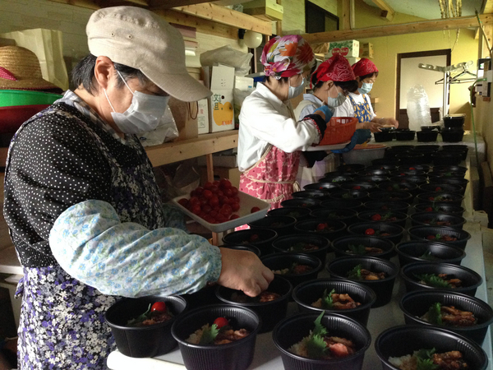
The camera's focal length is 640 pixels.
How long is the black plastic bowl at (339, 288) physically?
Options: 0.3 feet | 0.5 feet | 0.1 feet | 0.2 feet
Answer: 0.5 feet
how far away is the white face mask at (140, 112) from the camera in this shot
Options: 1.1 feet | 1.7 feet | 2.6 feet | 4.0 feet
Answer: 4.0 feet
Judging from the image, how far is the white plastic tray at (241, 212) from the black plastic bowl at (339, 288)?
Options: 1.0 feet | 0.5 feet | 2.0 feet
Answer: 2.0 feet
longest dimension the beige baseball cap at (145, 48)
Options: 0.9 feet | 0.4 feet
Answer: 0.9 feet
